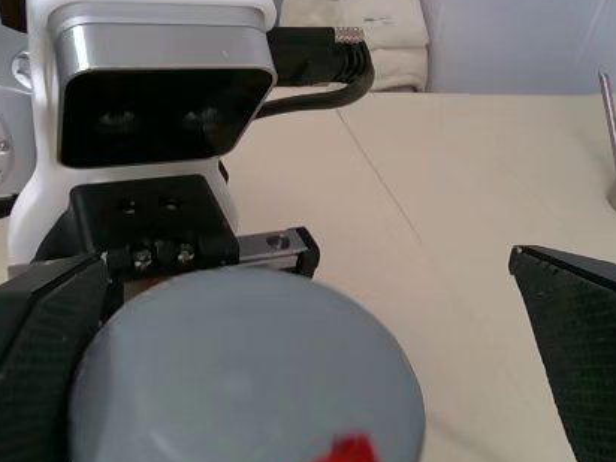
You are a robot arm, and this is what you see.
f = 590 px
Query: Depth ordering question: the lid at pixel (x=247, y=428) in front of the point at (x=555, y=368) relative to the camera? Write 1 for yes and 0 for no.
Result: 1
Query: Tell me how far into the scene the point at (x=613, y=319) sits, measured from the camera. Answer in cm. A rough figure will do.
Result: Roughly 8 cm from the viewpoint.
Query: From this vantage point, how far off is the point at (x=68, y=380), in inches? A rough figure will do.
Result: Depth: 3 in.
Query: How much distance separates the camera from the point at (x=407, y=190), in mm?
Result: Its depth is about 522 mm.
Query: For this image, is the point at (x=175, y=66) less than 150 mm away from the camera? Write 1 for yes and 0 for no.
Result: 1
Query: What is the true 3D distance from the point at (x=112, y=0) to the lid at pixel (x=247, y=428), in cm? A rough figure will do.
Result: ~8 cm
